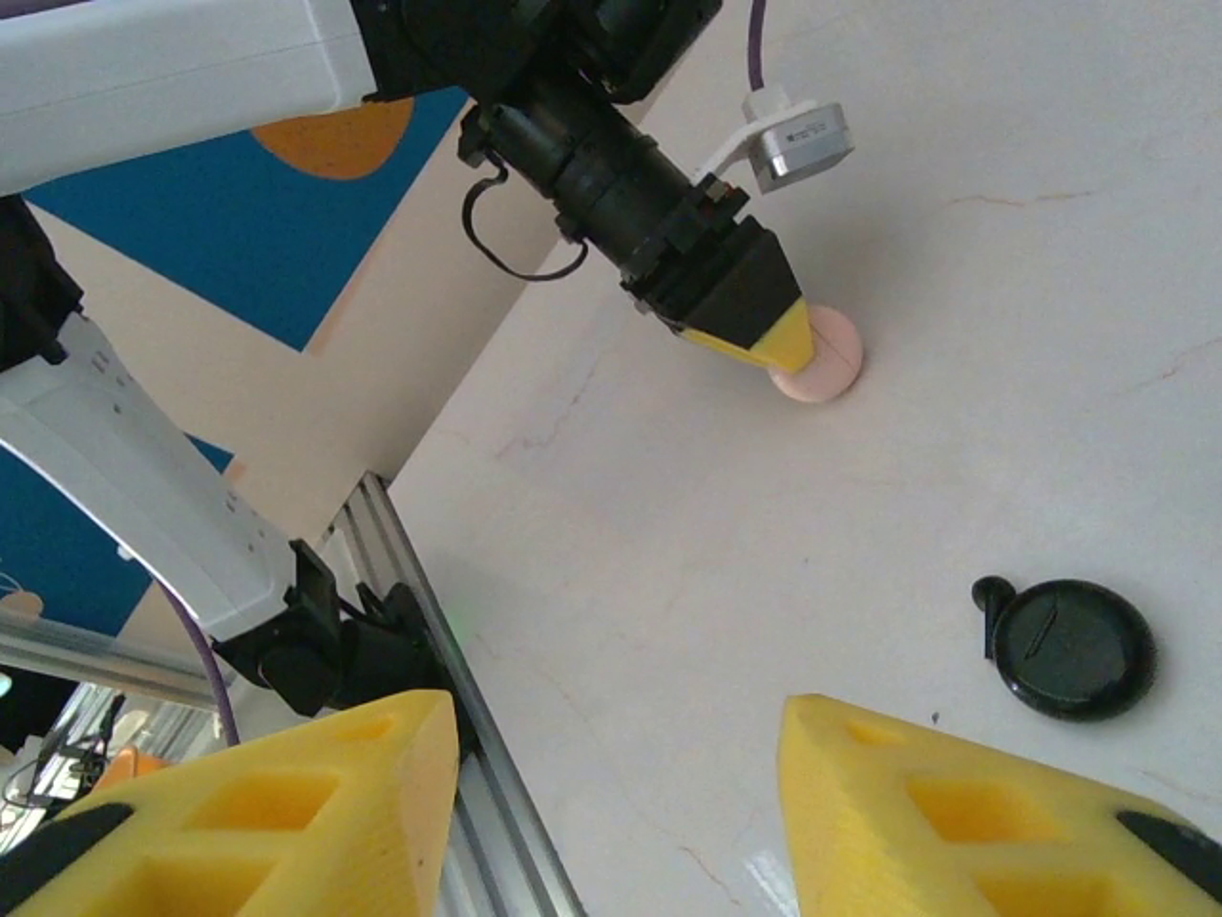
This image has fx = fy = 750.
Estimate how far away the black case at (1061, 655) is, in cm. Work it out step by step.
Physical size ≈ 4.7 cm
Edge pixels: (1059, 716), (1065, 579)
Size in pixels = sqrt((1065 - 1059)^2 + (716 - 579)^2) = 137 px
Distance from the camera = focal length * physical size / size in pixels = 750 * 4.7 / 137 = 25.7 cm
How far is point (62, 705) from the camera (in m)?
1.280
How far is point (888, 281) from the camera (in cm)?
40.9
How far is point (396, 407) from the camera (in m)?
0.800
